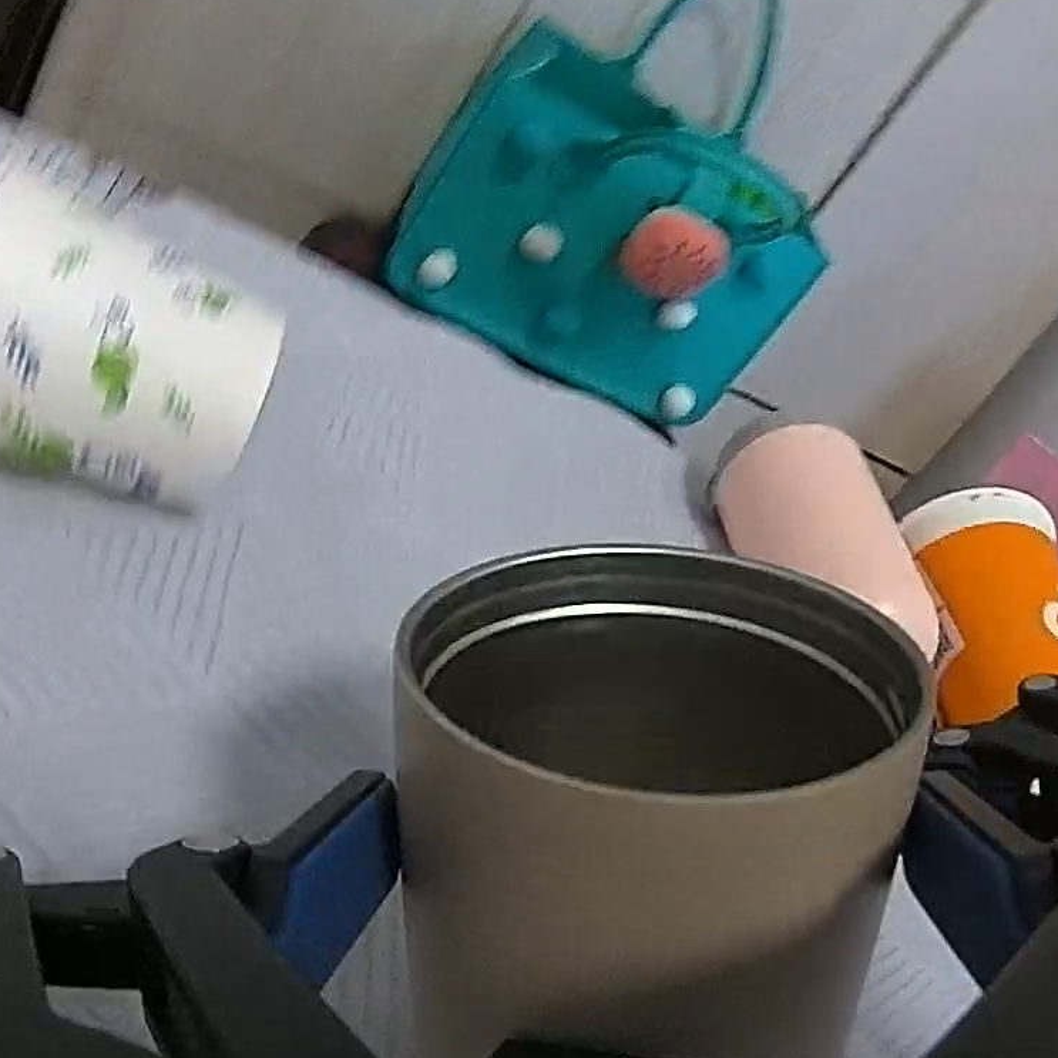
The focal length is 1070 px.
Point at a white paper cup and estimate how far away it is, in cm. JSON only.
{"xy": [88, 373], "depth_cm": 20.2}
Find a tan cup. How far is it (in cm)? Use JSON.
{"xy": [651, 800], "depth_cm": 11.0}
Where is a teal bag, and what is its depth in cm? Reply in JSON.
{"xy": [601, 231], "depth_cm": 75.6}
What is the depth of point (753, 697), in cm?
16.8
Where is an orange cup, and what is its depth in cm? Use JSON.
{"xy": [1007, 608], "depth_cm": 41.3}
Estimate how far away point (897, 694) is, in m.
0.145
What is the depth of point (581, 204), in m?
0.739
